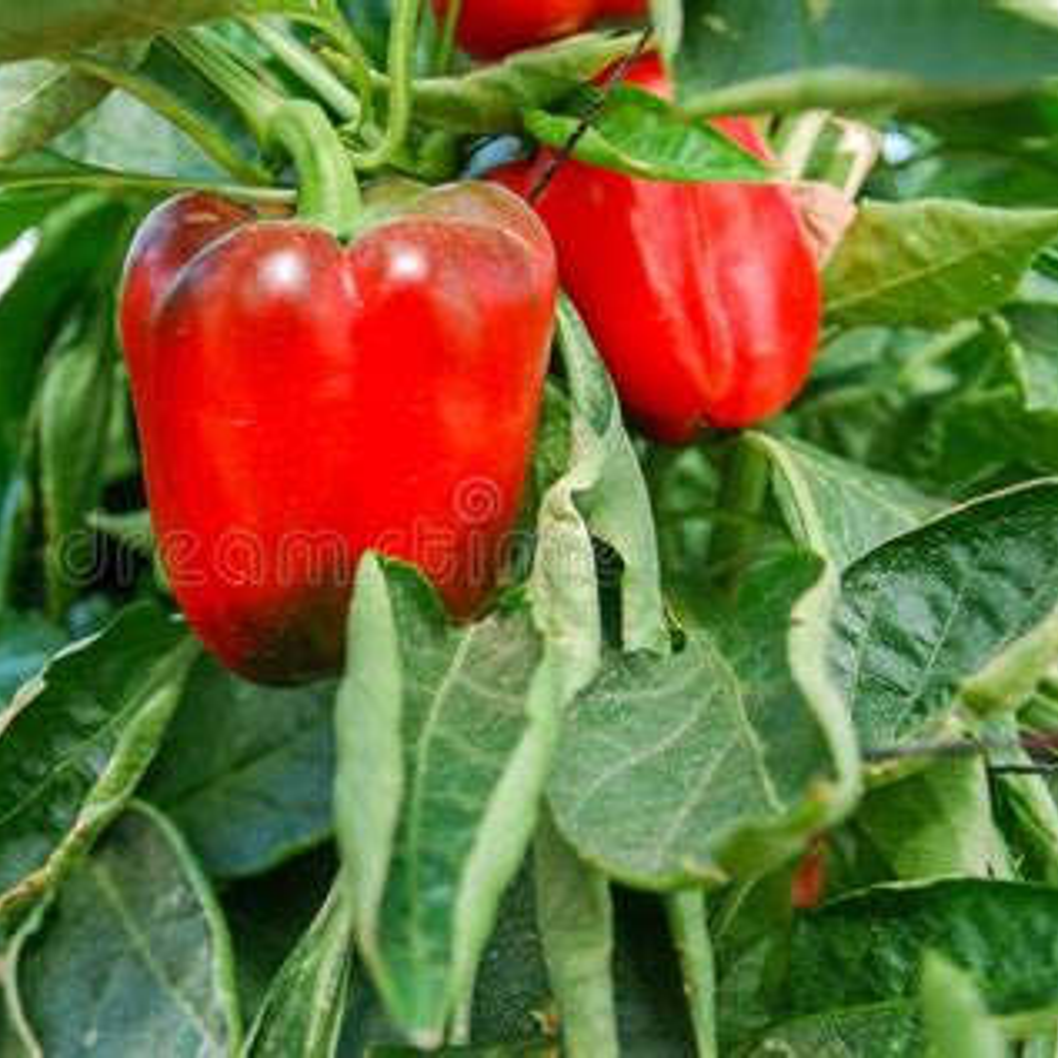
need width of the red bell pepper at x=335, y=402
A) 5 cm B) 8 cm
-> B) 8 cm
